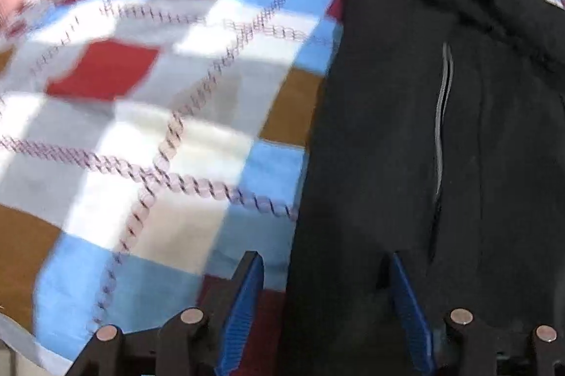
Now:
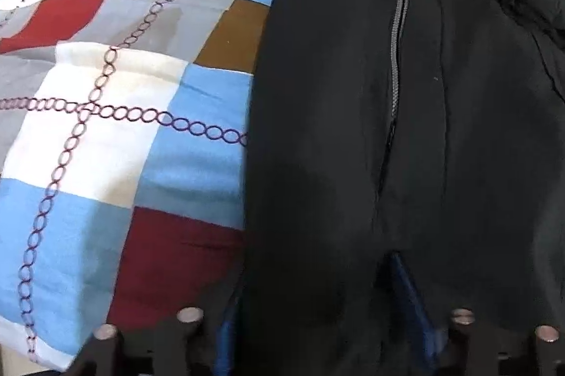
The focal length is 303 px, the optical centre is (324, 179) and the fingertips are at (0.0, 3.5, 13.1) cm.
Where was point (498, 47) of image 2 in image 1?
[529, 111]
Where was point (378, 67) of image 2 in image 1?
[426, 148]
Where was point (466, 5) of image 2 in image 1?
[502, 71]
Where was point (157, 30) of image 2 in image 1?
[219, 99]
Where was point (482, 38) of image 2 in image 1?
[515, 103]
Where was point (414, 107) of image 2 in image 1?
[456, 183]
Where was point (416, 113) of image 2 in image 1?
[458, 190]
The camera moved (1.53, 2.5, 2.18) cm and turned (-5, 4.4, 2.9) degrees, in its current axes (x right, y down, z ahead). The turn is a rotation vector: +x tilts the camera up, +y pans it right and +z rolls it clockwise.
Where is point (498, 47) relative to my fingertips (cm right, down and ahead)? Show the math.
Match in image 1: (529, 111)
Lens distortion: too large to triangulate
Estimated depth ~ 19.0 cm
Right of the camera ~ 13.5 cm
Down from the camera ~ -10.2 cm
Offset = (right, down, depth) - fingertips = (13.5, -10.2, 19.0) - (0.0, 3.5, 13.1) = (13.5, -13.7, 5.9) cm
Between the fingers? no
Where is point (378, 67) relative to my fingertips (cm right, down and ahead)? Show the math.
Match in image 1: (426, 148)
Lens distortion: too large to triangulate
Estimated depth ~ 14.4 cm
Right of the camera ~ 2.7 cm
Down from the camera ~ -5.7 cm
Offset = (right, down, depth) - fingertips = (2.7, -5.7, 14.4) - (0.0, 3.5, 13.1) = (2.7, -9.2, 1.3) cm
Between the fingers? no
